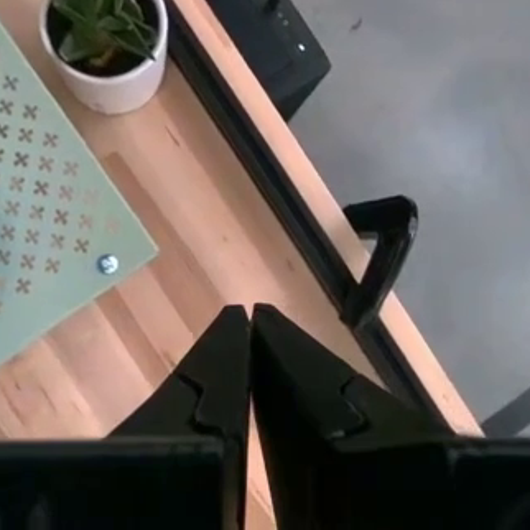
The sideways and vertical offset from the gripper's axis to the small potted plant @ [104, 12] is 7 cm to the left and 7 cm up.
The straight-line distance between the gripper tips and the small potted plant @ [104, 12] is 26 cm.
